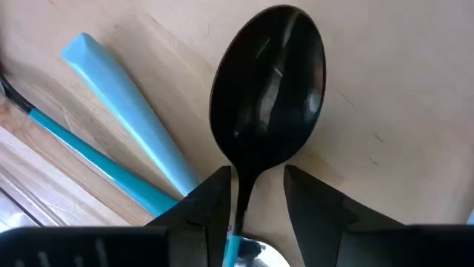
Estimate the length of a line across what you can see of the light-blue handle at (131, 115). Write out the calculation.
Actual size: about 1.4 cm
Edge pixels: (123, 123), (146, 103)
Apparent size = sqrt((146 - 123)^2 + (123 - 103)^2) = 30 px
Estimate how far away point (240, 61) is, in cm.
9.1
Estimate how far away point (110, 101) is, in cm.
10.3
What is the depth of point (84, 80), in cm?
10.8
